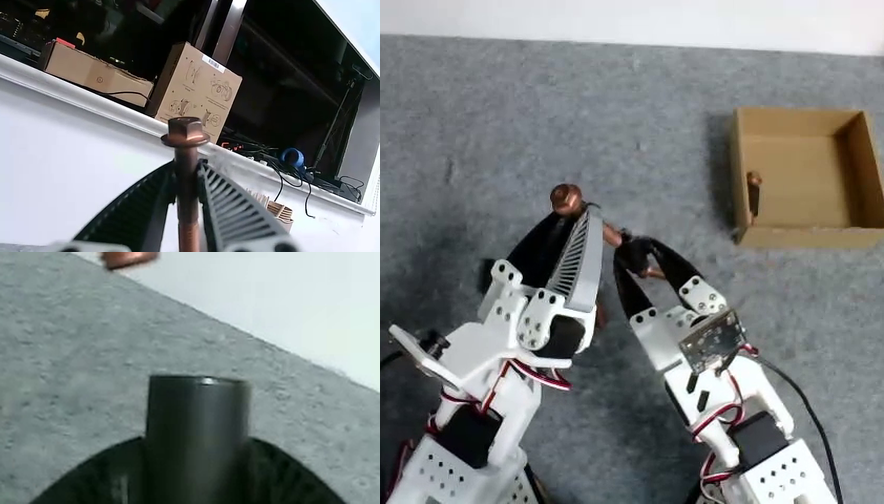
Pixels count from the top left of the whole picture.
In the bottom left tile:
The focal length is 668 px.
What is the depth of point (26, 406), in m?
0.376
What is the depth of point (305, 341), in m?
0.509
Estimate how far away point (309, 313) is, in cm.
50.1
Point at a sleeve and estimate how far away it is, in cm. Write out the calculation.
Location: (198, 434)
Endpoints: (141, 477), (247, 489)
Size in the image = sqrt((247 - 141)**2 + (489 - 477)**2) = 107 px
Actual size ~ 1.7 cm
Distance = focal length * actual size / size in the image = 668 * 1.7 / 107 = 10.6 cm
